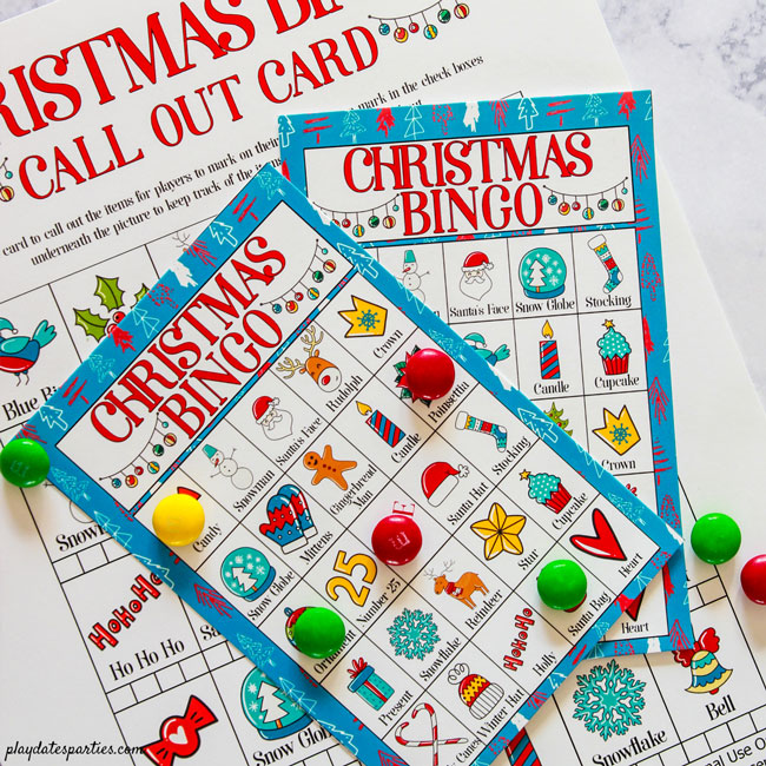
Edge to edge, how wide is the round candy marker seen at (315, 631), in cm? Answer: Close to 1.4 cm.
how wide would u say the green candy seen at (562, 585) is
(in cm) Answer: I'd put it at 1.4 cm.
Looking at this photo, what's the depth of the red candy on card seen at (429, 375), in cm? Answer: I'd estimate 34.6 cm.
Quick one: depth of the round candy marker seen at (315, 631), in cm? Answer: Roughly 34.3 cm.
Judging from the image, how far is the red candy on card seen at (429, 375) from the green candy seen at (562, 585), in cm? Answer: My estimate is 6.9 cm.
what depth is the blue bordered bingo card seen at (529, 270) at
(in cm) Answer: The camera is 35.7 cm from the blue bordered bingo card seen at (529, 270).
